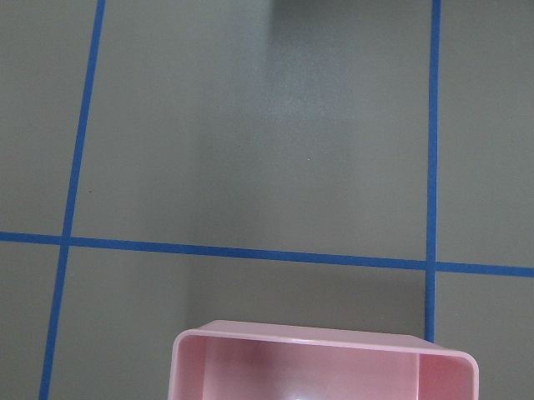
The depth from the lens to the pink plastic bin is forty-one centimetres.
